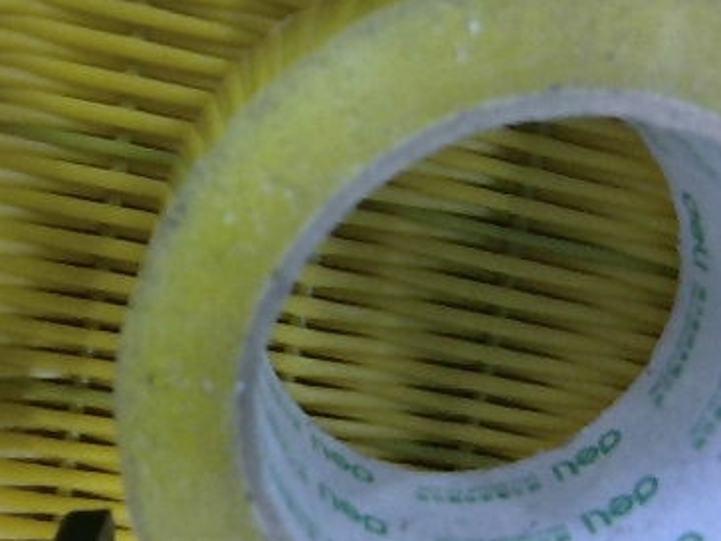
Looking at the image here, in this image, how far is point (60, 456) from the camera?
0.575 ft

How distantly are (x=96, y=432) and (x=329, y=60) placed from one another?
0.102 metres

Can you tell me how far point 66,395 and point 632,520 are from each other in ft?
0.327

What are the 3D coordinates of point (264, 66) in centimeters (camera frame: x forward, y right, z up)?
(12.0, -1.3, 2.7)

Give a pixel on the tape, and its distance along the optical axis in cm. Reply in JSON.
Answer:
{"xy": [442, 325], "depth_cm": 17.4}

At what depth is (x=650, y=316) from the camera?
0.176 m

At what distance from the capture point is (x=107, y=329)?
16.8cm

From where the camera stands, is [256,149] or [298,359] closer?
[256,149]

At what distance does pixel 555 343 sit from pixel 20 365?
99 mm

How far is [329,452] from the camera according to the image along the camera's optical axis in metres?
0.166

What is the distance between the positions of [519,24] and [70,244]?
9.1 centimetres

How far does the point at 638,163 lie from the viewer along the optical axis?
0.549ft

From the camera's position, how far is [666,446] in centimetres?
16.0

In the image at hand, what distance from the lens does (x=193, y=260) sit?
109 millimetres

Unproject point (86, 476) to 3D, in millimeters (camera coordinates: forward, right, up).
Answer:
(175, -52, -39)

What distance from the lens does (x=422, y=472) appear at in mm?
176

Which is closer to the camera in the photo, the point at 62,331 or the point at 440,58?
the point at 440,58

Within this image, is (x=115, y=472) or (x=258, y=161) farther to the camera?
(x=115, y=472)
